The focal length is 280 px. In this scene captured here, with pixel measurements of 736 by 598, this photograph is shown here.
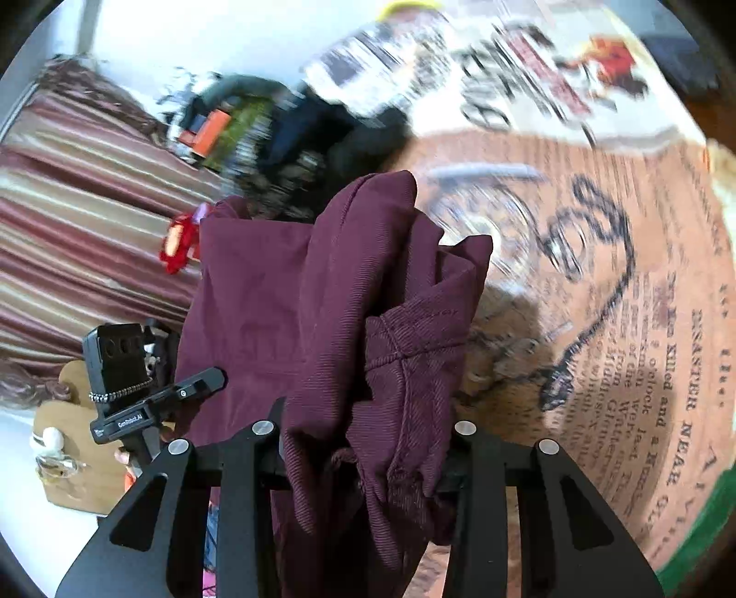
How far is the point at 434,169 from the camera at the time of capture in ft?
0.873

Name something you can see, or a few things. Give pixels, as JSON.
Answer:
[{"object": "printed bedspread", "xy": [644, 322]}]

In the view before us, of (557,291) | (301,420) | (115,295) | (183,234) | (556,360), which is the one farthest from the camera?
(115,295)

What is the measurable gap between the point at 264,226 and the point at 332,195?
0.587 feet

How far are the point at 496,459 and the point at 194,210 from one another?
6.511 ft

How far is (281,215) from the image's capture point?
384 millimetres

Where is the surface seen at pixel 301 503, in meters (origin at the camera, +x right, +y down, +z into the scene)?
(-0.016, 0.053, 0.062)

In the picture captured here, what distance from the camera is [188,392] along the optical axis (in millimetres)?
173

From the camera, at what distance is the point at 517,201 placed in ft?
0.714

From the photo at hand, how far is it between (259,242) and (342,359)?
13.4 cm

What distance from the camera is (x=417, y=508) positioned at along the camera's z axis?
6.6 cm

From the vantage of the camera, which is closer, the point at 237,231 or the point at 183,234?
the point at 237,231

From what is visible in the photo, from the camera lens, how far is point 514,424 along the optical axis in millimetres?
145

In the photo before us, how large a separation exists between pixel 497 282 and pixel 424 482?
182 mm

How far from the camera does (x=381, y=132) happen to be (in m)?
0.283

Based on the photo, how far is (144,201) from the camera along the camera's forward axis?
1329 millimetres

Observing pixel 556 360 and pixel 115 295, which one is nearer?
pixel 556 360

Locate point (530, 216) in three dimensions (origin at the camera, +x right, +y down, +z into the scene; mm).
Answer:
(150, -78, 210)
